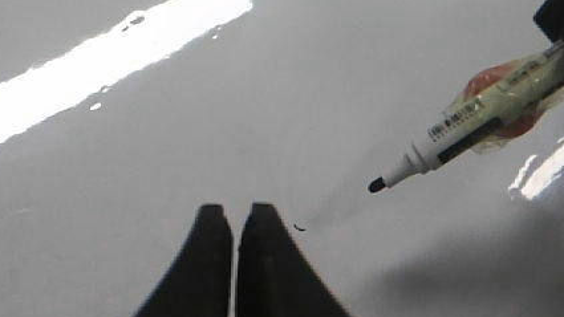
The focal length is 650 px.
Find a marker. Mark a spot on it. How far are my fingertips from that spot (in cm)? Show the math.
Where the fingertips would meet: at (233, 251), depth ≈ 11.6 cm
Marker: at (546, 72), depth ≈ 24.2 cm
Forward = object depth − fingertip depth = 24.2 − 11.6 = 12.6 cm
Right of the fingertips ≈ 11.4 cm
Down from the fingertips ≈ -3.0 cm
Distance = √(forward² + right² + down²) = √(12.6² + 11.4² + (-3.0)²) = 17.3 cm
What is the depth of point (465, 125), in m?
0.250
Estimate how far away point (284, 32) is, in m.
0.361
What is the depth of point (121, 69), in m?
0.328
